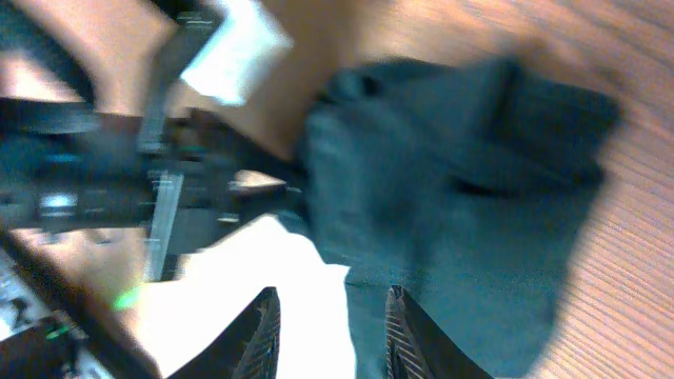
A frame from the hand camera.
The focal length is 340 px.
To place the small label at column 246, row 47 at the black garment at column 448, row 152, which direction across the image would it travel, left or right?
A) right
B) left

A)

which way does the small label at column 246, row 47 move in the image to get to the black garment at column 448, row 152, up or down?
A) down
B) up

A)

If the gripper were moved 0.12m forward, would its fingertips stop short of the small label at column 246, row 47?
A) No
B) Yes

A)

